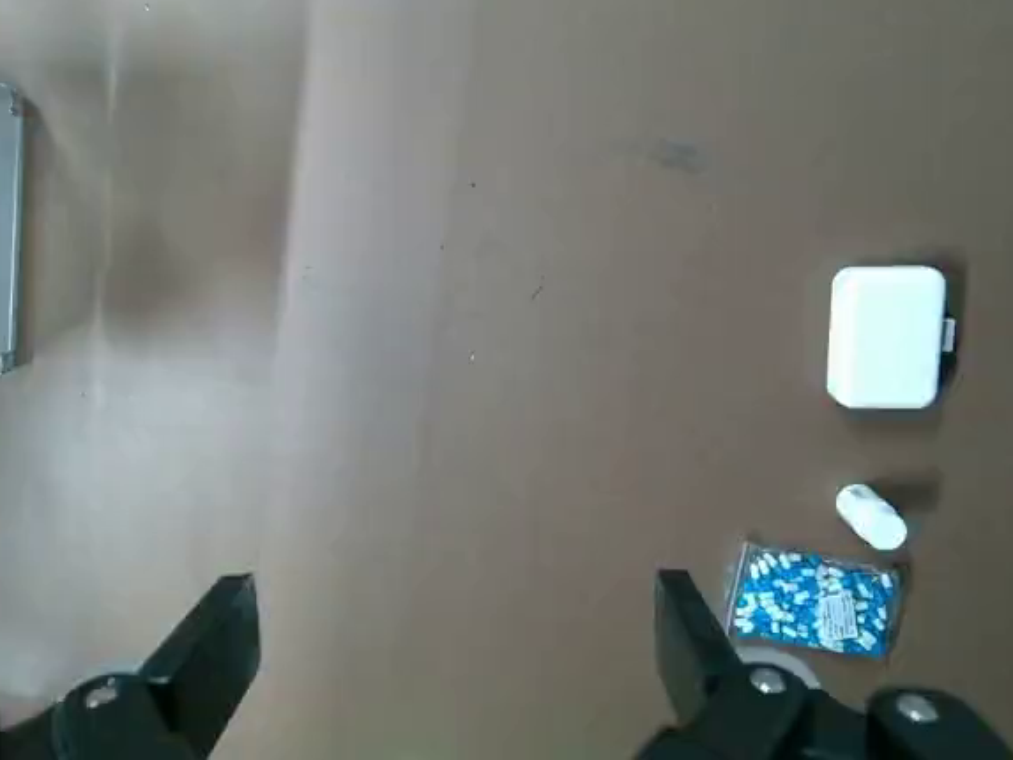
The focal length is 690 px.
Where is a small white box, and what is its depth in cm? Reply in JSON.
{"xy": [888, 308], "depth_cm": 50.8}
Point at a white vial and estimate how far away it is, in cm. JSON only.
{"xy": [860, 504], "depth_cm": 54.1}
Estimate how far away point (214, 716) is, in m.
0.119
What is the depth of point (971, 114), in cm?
50.9
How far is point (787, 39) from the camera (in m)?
0.511
